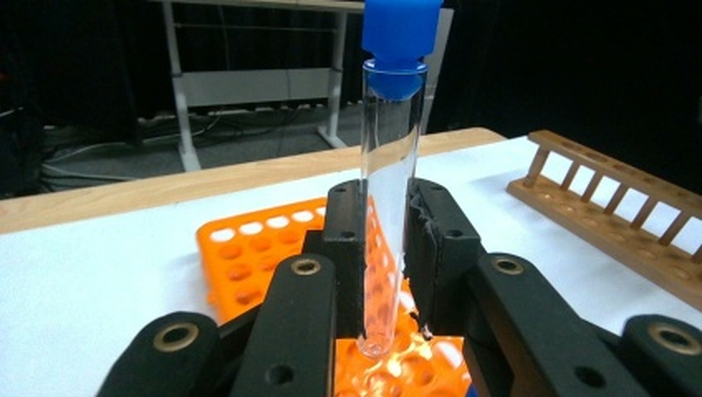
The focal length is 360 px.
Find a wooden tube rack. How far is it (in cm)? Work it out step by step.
Location: (644, 250)
Endpoints: (599, 247), (645, 172)
Apparent span = √((645 - 599)² + (247 - 172)²) = 88 px
Physical span ≈ 9.0 cm
Distance from the camera = focal length × physical span / apparent span = 360 × 9.0 / 88 = 36.8 cm
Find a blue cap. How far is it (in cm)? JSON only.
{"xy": [401, 20], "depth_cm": 6.2}
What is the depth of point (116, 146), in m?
1.727
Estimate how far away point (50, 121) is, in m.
1.632
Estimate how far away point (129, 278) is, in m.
0.290
